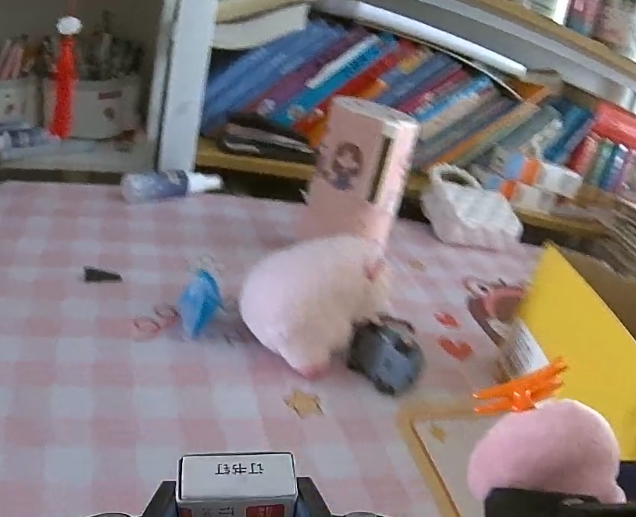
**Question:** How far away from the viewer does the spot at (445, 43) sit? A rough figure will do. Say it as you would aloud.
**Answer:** seven hundred thirteen millimetres

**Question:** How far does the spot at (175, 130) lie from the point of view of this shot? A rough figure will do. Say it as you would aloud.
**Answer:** six hundred sixteen millimetres

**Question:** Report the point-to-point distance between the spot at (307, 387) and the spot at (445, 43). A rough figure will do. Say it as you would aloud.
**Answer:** five hundred forty-two millimetres

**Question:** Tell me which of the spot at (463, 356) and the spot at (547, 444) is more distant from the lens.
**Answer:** the spot at (463, 356)

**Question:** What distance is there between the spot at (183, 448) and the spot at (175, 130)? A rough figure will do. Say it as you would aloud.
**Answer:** four hundred seventeen millimetres

